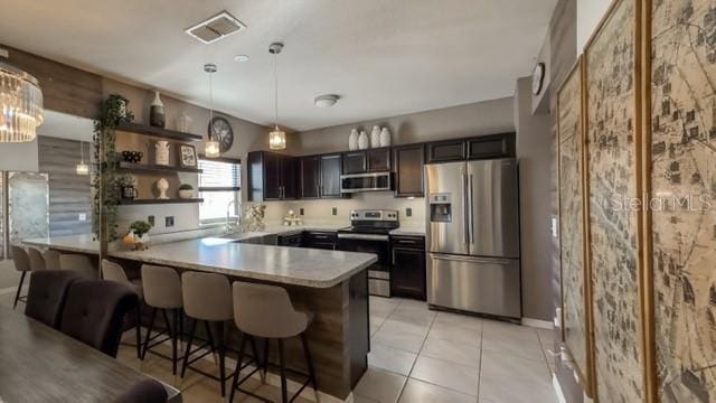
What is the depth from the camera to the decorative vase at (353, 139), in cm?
469.9
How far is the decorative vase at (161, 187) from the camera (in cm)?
341.2
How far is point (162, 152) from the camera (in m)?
3.367
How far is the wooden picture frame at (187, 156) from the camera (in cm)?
367.1
